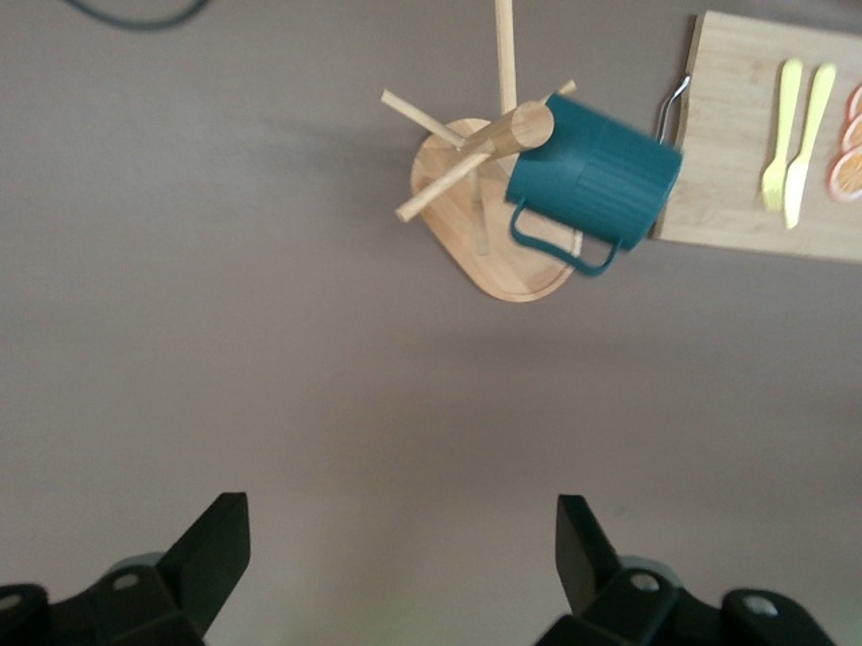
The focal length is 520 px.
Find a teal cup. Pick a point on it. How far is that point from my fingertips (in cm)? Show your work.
Where the fingertips would meet: at (402, 526), depth ≈ 16.4 cm
Teal cup: at (600, 178), depth ≈ 32.6 cm
Ahead = object depth - fingertip depth = 32.6 - 16.4 = 16.2 cm
Right of the fingertips ≈ 11.4 cm
Down from the fingertips ≈ -15.7 cm
Total distance = sqrt(ahead^2 + right^2 + down^2) = sqrt(16.2^2 + 11.4^2 + (-15.7)^2) = 25.3 cm
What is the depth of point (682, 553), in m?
0.721
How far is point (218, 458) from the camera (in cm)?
60.4
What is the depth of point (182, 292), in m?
0.555
